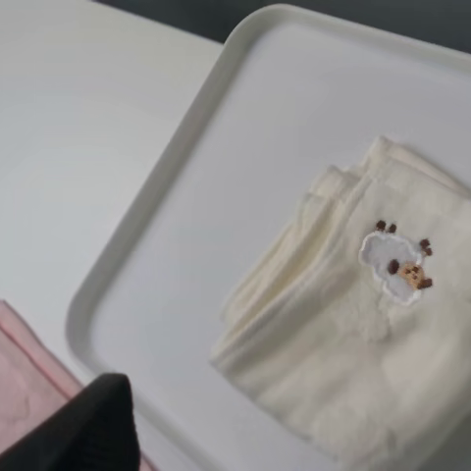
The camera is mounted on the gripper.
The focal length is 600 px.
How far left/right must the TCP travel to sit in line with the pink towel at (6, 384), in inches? 7.4 in to the left.
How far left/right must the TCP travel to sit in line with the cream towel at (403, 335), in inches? 2.0 in to the right.
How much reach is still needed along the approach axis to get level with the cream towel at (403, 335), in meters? 0.133 m.
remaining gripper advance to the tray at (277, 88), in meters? 0.290 m.
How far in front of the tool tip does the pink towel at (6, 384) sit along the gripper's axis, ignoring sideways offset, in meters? 0.236 m.
